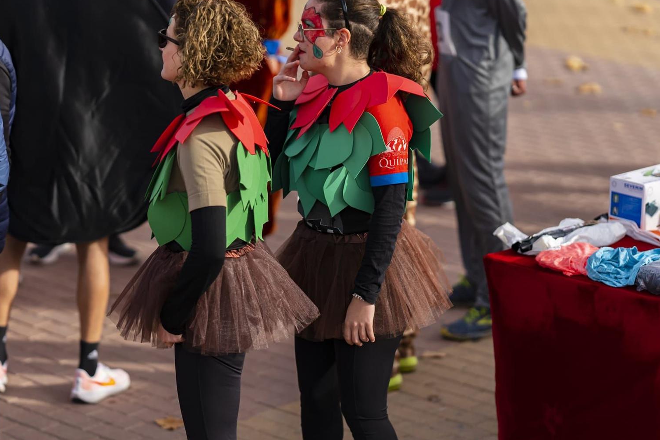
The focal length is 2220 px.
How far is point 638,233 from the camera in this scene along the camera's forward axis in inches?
316

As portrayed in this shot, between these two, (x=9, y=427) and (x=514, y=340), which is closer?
(x=514, y=340)

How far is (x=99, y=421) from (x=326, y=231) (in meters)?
2.93

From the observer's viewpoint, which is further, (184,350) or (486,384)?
(486,384)

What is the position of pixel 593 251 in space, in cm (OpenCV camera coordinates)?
(90, 11, 763)

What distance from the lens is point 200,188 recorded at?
6104mm

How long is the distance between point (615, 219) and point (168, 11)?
755 centimetres

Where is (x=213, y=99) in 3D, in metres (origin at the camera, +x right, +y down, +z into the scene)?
(-0.33, -0.34, 6.26)

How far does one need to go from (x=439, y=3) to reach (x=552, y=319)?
5580 mm

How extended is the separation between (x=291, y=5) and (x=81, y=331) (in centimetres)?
247

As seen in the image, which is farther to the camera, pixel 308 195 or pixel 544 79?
pixel 544 79

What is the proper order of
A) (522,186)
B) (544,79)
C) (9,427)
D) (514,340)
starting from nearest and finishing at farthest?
(514,340) < (9,427) < (522,186) < (544,79)

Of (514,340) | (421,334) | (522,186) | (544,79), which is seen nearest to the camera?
(514,340)

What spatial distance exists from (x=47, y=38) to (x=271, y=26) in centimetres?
257

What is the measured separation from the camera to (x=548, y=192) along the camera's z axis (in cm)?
1620

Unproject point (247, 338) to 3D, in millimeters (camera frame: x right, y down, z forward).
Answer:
(-240, 346, 6451)

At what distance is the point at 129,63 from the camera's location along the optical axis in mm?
9643

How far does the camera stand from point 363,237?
7.10 m

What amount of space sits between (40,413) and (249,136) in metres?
3.87

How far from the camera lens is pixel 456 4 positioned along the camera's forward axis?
11244mm

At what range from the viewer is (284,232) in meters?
14.9

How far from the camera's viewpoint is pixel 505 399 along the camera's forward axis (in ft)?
26.1

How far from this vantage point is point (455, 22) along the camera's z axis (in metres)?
11.3
